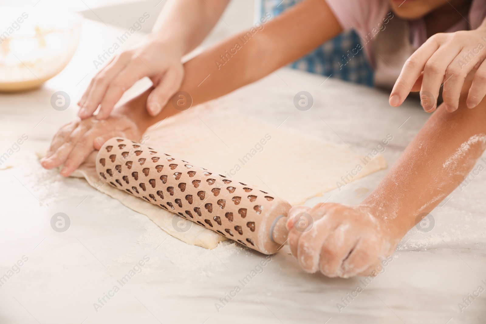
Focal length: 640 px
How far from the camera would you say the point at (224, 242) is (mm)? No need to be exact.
610 mm

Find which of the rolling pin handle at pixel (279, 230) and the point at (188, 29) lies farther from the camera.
the point at (188, 29)

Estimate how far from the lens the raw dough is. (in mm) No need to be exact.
748 mm

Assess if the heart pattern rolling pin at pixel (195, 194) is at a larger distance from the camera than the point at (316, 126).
no

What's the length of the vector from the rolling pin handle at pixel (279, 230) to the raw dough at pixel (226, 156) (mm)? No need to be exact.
195 mm

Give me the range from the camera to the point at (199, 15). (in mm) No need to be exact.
889 mm

